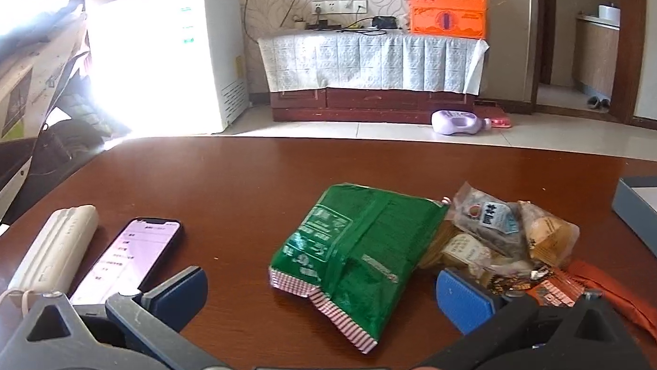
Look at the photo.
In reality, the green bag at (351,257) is 9.4 centimeters wide.
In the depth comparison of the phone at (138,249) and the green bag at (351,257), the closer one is the green bag.
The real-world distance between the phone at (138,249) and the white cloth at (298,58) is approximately 174.0 centimeters.
